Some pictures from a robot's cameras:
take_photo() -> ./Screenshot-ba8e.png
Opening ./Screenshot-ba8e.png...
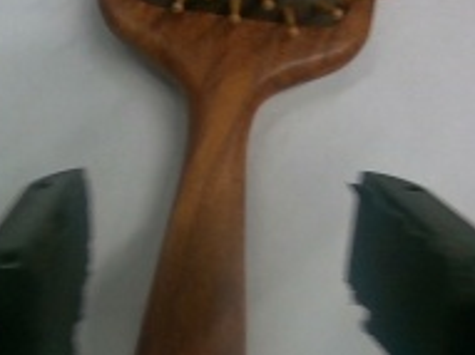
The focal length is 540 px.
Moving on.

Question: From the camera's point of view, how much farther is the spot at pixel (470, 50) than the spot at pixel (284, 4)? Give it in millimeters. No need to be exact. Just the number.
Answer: 32

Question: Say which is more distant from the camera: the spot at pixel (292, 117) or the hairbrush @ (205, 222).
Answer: spot at pixel (292, 117)

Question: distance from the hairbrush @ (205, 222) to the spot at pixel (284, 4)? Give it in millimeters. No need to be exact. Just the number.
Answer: 66

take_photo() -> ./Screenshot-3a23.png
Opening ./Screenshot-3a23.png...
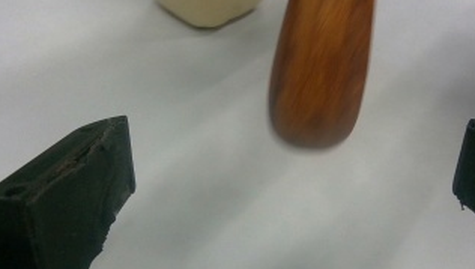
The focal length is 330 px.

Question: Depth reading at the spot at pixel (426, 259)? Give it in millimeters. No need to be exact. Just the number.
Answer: 168

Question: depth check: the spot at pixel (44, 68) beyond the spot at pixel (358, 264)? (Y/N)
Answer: Y

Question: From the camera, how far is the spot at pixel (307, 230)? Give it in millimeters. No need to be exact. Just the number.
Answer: 176

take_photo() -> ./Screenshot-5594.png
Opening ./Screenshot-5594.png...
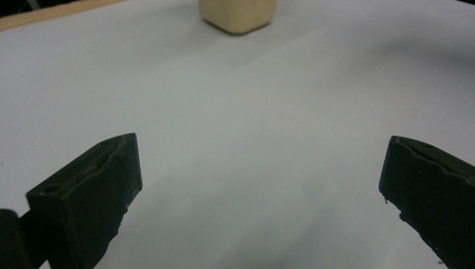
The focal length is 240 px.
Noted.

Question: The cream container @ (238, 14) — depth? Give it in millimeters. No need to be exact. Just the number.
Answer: 284

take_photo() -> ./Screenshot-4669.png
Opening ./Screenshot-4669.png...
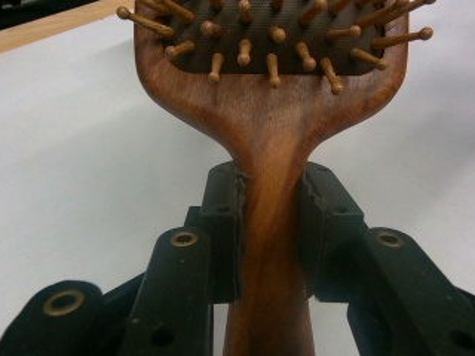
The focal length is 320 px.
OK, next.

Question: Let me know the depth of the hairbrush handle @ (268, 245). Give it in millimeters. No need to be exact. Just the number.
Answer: 85

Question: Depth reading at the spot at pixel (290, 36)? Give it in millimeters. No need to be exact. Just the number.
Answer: 79

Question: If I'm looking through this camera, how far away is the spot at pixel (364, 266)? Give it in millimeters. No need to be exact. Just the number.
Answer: 65

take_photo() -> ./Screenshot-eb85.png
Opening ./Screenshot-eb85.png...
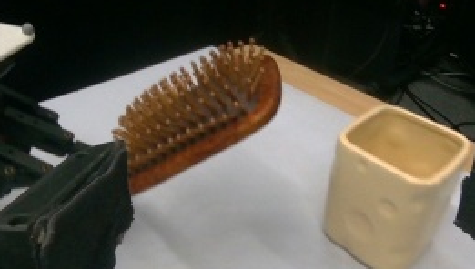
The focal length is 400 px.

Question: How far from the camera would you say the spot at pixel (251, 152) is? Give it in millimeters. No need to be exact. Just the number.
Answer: 468

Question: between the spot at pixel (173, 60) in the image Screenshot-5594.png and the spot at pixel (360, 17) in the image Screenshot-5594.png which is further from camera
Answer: spot at pixel (360, 17) in the image Screenshot-5594.png

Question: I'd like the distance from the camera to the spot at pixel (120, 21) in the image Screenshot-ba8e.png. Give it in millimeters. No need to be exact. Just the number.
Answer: 155

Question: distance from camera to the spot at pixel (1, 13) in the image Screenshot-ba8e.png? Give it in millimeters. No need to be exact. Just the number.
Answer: 165

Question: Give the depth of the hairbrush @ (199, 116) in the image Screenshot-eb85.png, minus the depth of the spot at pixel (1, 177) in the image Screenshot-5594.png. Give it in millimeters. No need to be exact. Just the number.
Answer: 79

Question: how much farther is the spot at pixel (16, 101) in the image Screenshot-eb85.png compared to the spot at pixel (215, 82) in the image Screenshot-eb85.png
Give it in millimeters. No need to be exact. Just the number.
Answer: 50

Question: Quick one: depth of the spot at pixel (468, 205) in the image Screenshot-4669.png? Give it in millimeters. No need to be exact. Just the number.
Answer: 206

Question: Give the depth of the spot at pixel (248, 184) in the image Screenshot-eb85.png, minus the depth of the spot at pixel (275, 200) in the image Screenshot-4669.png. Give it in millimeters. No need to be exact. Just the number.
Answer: 336

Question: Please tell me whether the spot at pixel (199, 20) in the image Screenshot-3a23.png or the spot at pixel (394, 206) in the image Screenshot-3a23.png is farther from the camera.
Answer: spot at pixel (199, 20) in the image Screenshot-3a23.png

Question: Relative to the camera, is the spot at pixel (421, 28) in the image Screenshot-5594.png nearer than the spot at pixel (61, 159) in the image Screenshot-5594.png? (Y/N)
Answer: N

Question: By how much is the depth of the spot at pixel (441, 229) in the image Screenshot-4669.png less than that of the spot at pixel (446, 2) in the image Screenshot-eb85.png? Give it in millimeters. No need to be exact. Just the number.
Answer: 1628

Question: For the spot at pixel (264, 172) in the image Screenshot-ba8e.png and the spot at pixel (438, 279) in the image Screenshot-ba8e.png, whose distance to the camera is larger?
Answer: spot at pixel (264, 172) in the image Screenshot-ba8e.png

